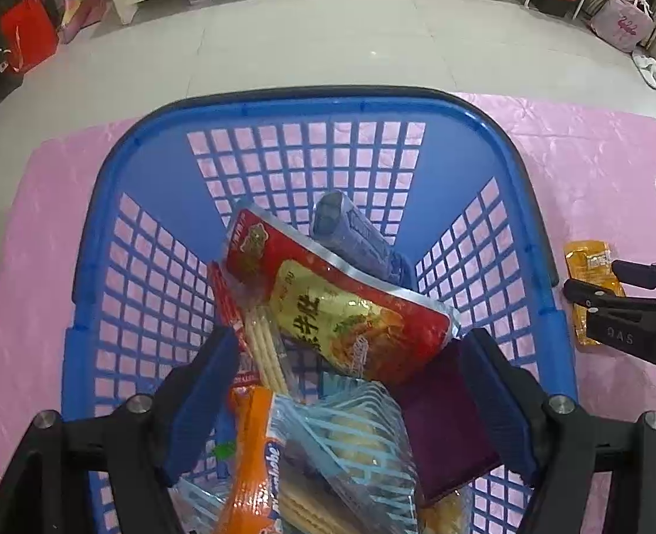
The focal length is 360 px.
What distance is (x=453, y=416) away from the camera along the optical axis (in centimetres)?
15.3

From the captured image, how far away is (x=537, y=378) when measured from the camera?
10.9cm

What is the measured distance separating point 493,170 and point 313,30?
1106mm

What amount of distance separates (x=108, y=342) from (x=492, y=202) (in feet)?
0.56

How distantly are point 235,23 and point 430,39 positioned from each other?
667 millimetres

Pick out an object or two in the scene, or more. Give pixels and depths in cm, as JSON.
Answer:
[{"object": "blue plastic basket", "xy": [319, 117], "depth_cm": 14.5}, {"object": "orange biscuit pack", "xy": [254, 499], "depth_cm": 11.4}]

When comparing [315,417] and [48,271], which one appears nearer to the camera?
[315,417]

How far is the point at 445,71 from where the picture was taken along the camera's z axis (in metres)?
0.92

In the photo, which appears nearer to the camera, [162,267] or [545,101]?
[162,267]

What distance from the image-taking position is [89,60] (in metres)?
0.99

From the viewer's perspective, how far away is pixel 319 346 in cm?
20.1

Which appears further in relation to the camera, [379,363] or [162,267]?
[379,363]

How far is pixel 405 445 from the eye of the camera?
157mm

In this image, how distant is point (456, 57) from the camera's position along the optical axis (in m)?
0.94

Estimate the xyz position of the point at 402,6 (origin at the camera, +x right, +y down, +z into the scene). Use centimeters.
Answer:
(26.1, -93.1, 102.9)

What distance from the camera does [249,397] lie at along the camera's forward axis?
0.16m

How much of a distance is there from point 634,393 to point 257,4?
1440 mm

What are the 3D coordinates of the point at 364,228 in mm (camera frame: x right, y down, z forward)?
(20, -22, 200)
